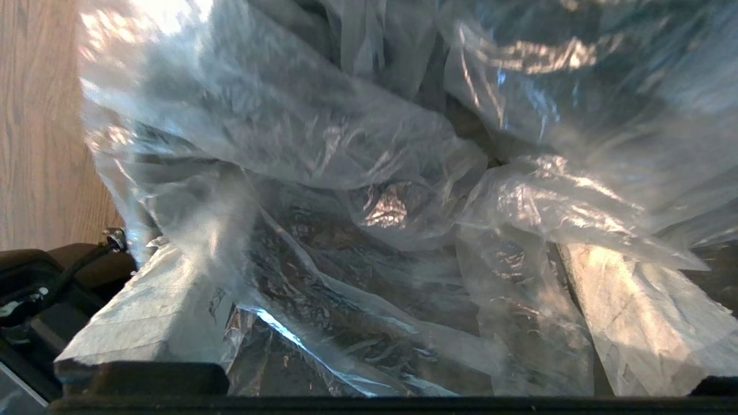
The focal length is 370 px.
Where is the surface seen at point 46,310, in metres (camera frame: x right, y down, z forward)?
(-0.275, 0.086, 0.315)

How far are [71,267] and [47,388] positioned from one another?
118 mm

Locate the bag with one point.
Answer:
(369, 173)

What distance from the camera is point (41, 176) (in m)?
0.61

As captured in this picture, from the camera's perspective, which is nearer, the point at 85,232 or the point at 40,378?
the point at 40,378

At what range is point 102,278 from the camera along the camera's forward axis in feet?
1.20

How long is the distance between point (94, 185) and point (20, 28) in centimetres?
23.4

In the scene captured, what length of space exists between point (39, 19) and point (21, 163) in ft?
0.81

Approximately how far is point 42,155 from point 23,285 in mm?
368

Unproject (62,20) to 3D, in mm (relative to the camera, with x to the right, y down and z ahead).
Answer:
(-408, -252, 491)

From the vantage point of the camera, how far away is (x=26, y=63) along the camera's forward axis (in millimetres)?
539

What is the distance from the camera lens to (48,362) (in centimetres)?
29.3

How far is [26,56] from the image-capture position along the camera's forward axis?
535 millimetres

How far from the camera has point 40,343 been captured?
0.30m

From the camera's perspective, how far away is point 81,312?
1.077 feet

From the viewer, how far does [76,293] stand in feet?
1.12
